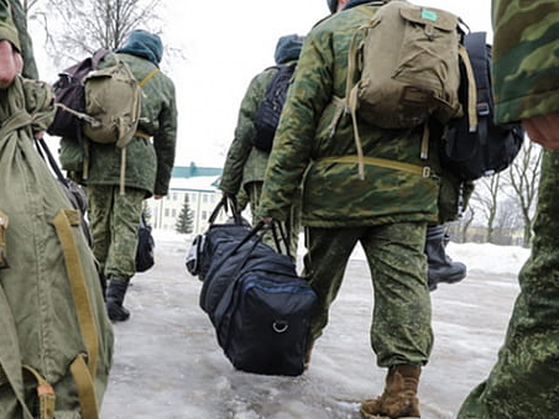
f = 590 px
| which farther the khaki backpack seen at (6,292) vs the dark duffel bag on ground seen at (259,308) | the dark duffel bag on ground |
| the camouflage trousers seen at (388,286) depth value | 1.65 metres |
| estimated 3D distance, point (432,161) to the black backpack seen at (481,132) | 0.14 metres |
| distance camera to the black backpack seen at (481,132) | 1.56 metres |
